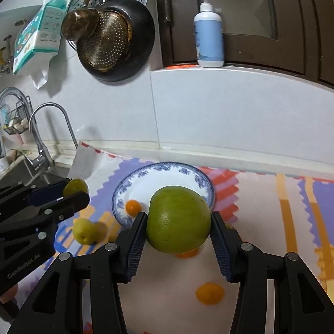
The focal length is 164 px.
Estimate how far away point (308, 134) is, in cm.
28.0
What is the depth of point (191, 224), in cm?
9.3
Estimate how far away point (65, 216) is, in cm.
10.8
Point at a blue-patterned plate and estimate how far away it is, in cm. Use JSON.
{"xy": [204, 183], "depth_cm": 35.1}
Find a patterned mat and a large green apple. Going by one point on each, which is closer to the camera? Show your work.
Patterned mat: at (295, 214), depth ≈ 26.5 cm
Large green apple: at (178, 223), depth ≈ 9.2 cm
Compare the depths: 9.2 < 26.5
Closer to the camera: large green apple
